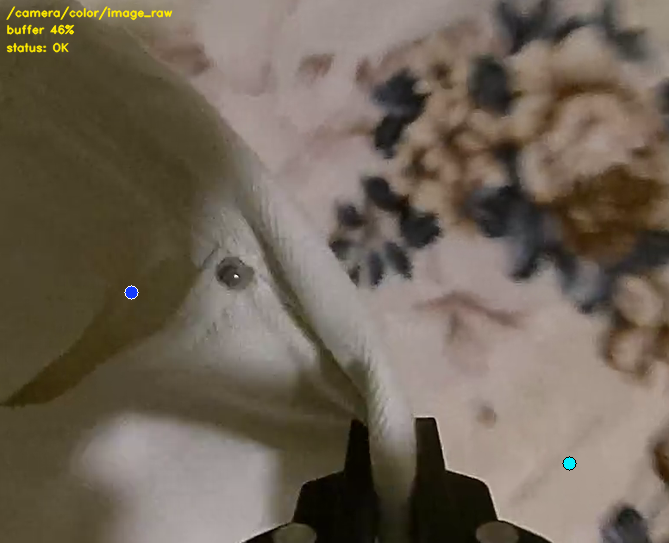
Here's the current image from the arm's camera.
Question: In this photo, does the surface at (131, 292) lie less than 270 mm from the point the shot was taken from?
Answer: yep

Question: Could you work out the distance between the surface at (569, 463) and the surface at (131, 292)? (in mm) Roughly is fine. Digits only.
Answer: 202

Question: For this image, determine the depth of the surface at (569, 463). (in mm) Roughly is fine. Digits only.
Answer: 215

